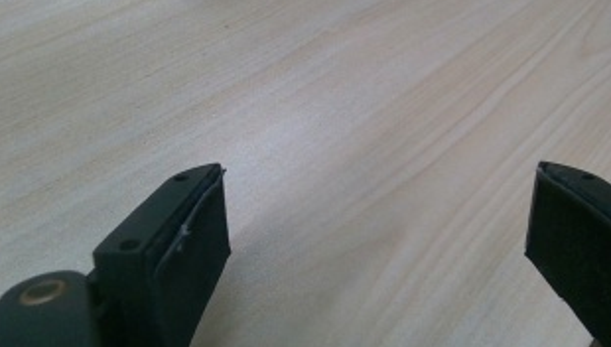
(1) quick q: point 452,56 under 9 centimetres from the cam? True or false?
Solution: False.
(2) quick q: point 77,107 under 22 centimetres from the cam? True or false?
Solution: True.
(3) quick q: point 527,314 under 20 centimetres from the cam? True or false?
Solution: True.
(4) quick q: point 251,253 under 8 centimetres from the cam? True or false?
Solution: False.
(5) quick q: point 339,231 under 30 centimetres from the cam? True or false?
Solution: True.
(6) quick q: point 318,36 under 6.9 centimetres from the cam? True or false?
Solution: False.
